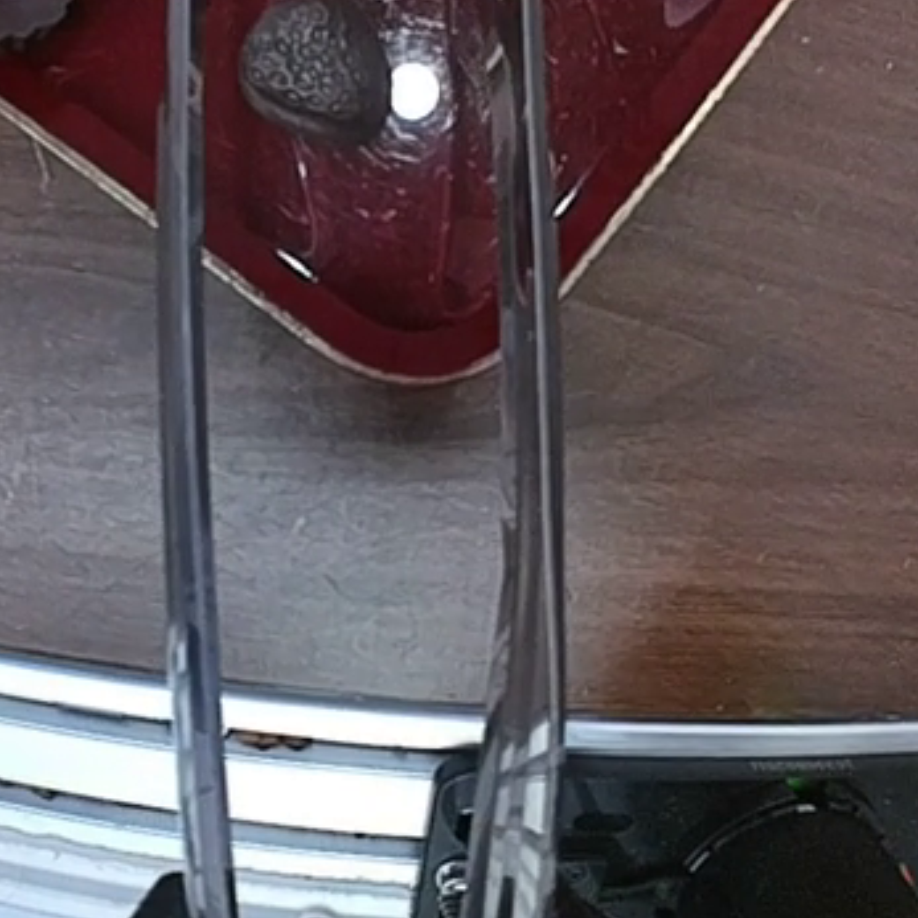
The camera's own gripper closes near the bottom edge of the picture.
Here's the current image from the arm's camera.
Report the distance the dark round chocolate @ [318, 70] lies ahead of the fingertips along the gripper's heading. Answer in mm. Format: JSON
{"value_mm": 117}
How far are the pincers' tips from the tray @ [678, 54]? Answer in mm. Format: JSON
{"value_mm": 175}
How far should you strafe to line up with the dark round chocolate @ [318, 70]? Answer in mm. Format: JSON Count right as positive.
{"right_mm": -8}
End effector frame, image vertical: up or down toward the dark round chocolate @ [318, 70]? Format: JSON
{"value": "up"}
